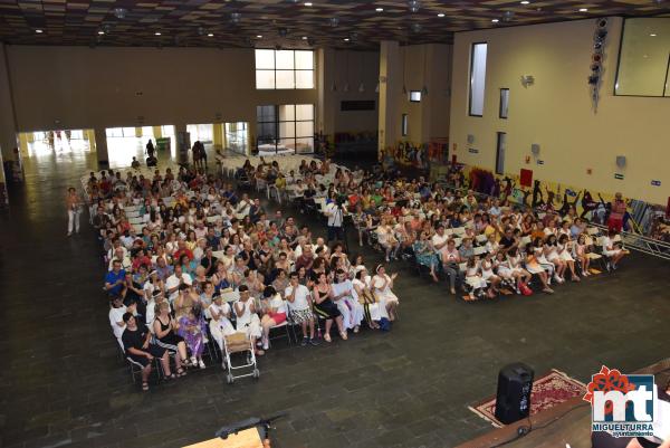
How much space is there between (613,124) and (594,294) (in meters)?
6.48

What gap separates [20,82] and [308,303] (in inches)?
843

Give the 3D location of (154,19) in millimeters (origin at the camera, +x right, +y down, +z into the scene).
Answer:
(-5040, -5711, 15398)

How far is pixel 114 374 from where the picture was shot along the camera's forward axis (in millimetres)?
8266

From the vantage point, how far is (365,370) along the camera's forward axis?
27.6 ft

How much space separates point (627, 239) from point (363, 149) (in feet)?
61.6

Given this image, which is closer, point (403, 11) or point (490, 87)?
point (403, 11)

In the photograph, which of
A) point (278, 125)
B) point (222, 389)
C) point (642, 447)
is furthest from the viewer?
point (278, 125)

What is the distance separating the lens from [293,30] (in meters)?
18.8

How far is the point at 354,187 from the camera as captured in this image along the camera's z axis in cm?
1739

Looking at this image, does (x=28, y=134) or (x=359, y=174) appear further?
(x=28, y=134)

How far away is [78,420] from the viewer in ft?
23.5

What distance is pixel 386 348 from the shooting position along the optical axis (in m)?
9.10

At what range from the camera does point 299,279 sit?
975cm

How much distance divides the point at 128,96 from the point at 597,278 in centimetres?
2253

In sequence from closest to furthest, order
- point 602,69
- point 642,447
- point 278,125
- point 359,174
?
point 642,447 → point 602,69 → point 359,174 → point 278,125

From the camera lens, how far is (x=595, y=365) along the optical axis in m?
8.50

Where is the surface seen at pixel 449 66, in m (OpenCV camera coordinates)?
(5.39, -7.42, 25.97)

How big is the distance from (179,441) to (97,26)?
46.9ft

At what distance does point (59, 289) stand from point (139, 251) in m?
2.36

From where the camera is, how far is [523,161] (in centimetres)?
1884

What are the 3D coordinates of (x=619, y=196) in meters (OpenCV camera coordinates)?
(7.77, -0.76, 15.07)

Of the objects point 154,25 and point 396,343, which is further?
point 154,25
